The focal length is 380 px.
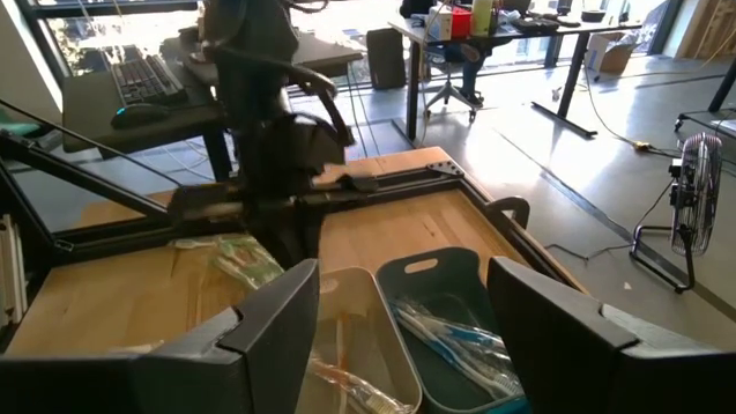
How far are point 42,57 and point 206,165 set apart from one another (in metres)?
1.640

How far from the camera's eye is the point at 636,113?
10.155ft

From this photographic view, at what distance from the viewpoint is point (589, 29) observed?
7.648ft

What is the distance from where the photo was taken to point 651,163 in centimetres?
244.7

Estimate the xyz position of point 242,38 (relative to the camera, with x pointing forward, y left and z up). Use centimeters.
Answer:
(26.0, 8.8, 11.7)

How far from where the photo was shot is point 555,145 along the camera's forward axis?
8.879ft

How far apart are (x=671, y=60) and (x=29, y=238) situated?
18.757ft

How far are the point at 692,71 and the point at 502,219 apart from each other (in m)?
4.819

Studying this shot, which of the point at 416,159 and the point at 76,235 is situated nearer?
the point at 76,235

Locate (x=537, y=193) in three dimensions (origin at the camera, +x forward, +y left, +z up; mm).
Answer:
(2204, -1014, 80)

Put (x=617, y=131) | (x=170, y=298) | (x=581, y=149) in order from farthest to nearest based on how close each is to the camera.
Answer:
(x=617, y=131)
(x=581, y=149)
(x=170, y=298)

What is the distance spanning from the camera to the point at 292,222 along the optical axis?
1.014 feet

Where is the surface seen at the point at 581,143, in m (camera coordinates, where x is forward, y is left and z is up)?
(2.710, -1.578, 0.465)

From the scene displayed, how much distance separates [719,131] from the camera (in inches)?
101.16

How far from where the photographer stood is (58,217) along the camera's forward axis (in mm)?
2014

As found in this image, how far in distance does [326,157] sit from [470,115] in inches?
119.84

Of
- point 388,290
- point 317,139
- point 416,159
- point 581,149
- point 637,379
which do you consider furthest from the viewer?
point 581,149

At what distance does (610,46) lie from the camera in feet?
11.897

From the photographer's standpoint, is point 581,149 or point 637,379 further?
point 581,149

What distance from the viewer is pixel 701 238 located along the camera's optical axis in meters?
1.477

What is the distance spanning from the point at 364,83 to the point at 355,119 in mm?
676

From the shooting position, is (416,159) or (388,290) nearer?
(388,290)

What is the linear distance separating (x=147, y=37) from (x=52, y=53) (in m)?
0.670
